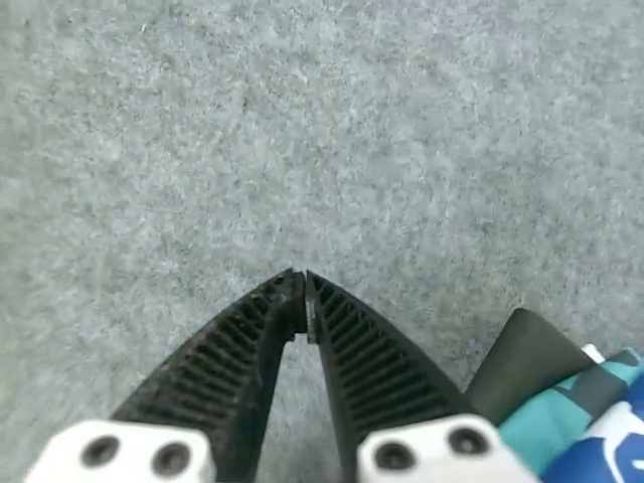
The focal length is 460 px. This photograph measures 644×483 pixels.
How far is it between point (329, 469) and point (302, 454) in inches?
0.57

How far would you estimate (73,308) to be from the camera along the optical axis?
19.0 centimetres

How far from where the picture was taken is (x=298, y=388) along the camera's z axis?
0.674ft

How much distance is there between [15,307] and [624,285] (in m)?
0.290

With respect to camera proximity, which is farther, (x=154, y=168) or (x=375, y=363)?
(x=154, y=168)

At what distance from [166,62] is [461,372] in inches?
7.81

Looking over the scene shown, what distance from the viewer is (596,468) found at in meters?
0.145

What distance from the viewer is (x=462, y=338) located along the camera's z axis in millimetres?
222

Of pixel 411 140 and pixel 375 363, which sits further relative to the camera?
pixel 411 140

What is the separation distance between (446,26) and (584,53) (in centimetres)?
8.0

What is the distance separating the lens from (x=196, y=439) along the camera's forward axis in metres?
0.076

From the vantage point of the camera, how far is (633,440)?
0.149m

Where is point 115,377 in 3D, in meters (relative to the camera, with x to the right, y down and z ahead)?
(-0.084, 0.060, 0.191)

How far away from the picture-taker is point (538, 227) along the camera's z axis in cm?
23.3

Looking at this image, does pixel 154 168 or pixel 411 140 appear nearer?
pixel 154 168

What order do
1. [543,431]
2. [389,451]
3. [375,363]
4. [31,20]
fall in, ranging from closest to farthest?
[389,451] < [375,363] < [543,431] < [31,20]

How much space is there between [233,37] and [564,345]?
0.660 feet

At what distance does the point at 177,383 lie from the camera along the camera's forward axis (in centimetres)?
9.1

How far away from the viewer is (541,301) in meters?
0.231

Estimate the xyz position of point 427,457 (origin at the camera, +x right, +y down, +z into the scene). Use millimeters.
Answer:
(18, 35, 73)

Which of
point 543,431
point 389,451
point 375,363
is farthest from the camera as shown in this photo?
point 543,431

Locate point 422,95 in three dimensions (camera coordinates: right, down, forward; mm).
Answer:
(52, -68, 225)

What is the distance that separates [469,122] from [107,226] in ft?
0.579
